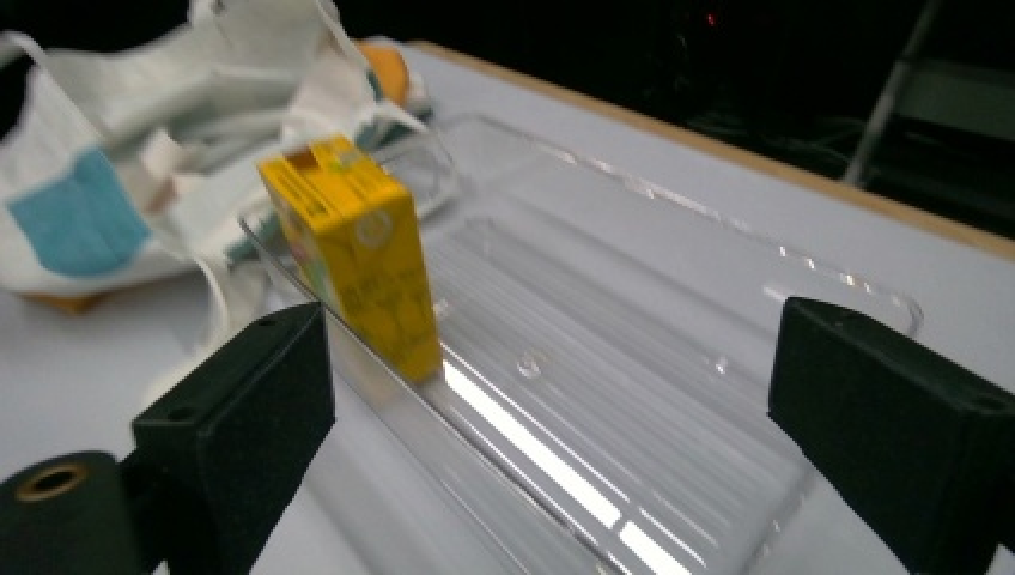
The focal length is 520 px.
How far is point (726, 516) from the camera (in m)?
0.22
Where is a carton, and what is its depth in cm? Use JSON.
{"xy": [353, 269], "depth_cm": 20.1}
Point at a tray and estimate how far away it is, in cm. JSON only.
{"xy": [623, 360], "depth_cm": 28.5}
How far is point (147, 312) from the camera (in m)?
0.32
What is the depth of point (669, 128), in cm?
51.4
